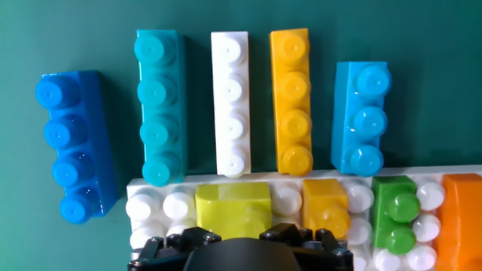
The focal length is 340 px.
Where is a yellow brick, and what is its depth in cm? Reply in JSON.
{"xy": [288, 41], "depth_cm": 27.3}
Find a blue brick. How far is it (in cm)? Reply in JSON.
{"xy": [68, 92], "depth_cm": 26.3}
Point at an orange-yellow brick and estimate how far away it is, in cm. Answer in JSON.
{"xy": [325, 198], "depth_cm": 27.6}
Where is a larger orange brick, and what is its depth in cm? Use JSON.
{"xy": [457, 242], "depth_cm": 29.4}
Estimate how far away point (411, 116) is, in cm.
32.6
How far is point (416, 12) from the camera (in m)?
0.306
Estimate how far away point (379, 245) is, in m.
0.307
